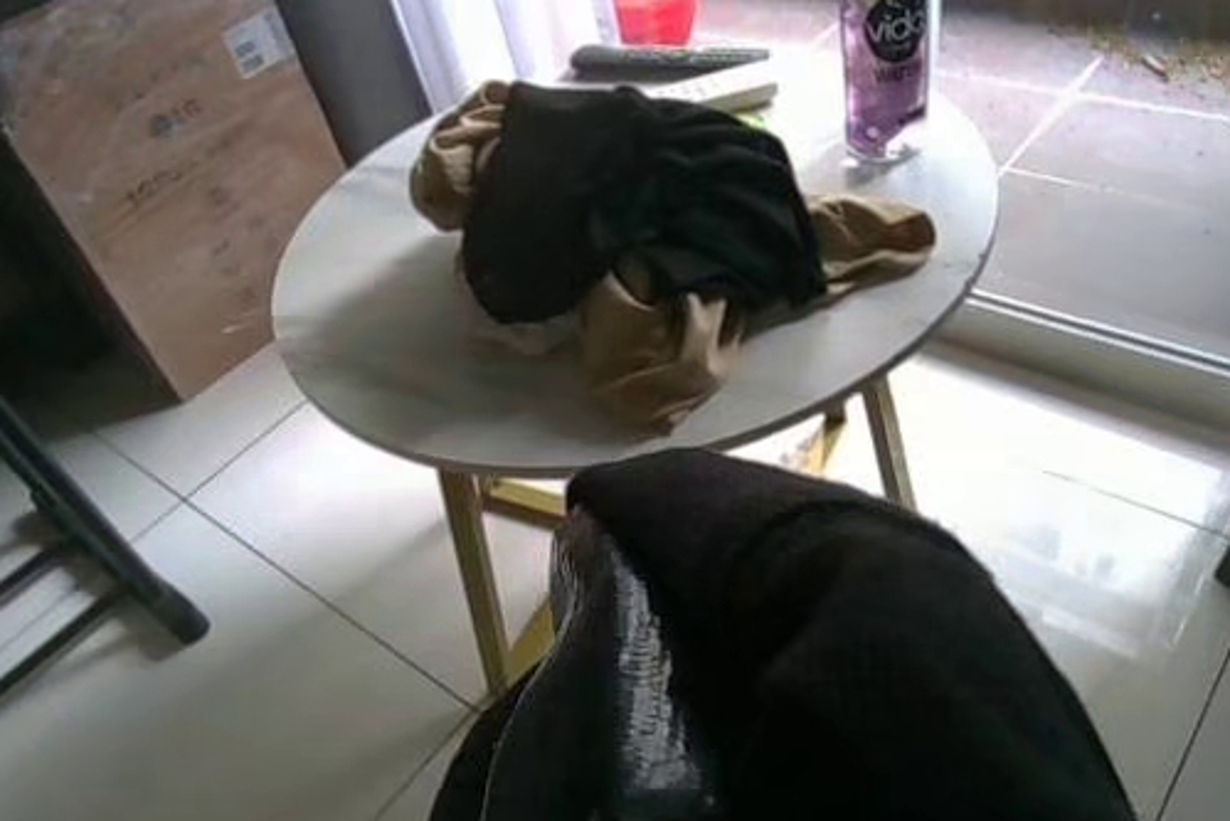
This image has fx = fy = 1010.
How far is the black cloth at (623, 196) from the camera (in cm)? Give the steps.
True size ≈ 20.4 cm
Opposite edges: (470, 207), (795, 185)
Size in the image = √((795 - 470)² + (207 - 185)²) = 326 px
Distance = focal length · true size / size in the image = 1010 · 20.4 / 326 = 63.2 cm
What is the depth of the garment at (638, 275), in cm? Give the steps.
True size ≈ 18.7 cm
Opposite edges: (588, 379), (719, 113)
Size in the image = √((719 - 588)² + (379 - 113)²) = 297 px
Distance = focal length · true size / size in the image = 1010 · 18.7 / 297 = 63.6 cm
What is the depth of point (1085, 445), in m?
1.08
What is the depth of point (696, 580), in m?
0.07
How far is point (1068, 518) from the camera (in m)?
1.02
